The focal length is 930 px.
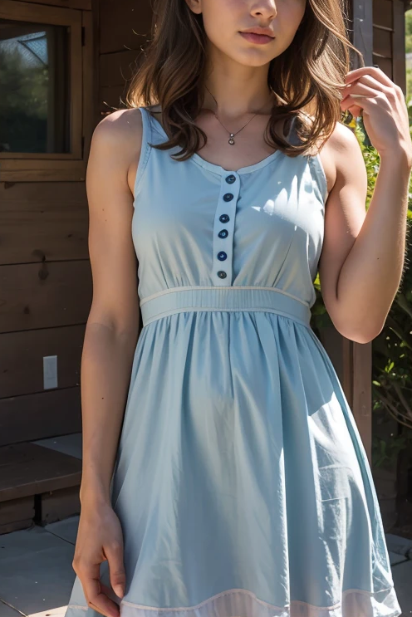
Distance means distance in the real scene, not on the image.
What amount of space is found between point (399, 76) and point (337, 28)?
4.73m

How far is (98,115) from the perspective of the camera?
4714 mm

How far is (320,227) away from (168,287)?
0.92 ft

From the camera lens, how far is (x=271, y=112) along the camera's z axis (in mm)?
1665

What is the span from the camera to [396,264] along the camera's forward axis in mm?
1503

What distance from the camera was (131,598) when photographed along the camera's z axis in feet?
4.59

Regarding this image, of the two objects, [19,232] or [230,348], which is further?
[19,232]

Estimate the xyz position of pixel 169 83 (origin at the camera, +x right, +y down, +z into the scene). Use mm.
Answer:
(-63, -394, 1615)

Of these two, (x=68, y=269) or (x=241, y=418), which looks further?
(x=68, y=269)

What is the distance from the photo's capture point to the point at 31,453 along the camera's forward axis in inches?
174

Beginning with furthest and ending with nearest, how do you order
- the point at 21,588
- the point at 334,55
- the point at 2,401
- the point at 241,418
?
the point at 2,401 > the point at 21,588 > the point at 334,55 > the point at 241,418

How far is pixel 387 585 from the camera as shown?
5.07 ft

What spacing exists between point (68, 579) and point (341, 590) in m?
2.27

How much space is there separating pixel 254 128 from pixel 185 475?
613 millimetres

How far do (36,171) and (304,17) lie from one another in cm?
310

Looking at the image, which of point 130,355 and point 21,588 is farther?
point 21,588

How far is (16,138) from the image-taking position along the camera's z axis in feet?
14.9

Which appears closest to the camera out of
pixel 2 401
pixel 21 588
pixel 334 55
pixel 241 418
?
pixel 241 418

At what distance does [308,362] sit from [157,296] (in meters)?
0.27

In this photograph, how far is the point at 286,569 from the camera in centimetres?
141

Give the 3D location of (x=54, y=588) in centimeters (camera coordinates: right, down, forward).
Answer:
(-55, 102, 347)

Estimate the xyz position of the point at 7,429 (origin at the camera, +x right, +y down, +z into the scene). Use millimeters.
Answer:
(-964, 587, 4570)

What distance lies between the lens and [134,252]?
1.53m
